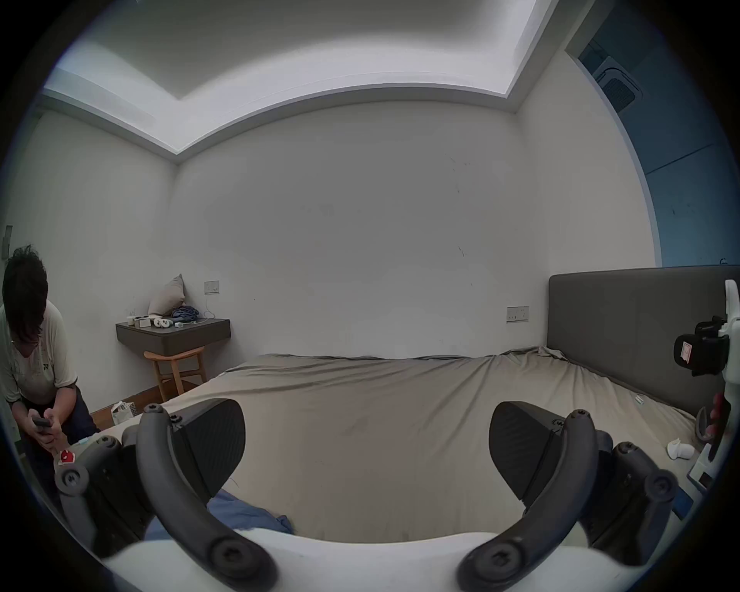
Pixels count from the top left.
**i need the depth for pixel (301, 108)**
approximately 1.23 meters

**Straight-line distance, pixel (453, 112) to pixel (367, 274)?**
approximately 1.40 meters

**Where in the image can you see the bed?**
(360, 399)

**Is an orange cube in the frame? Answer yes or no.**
no

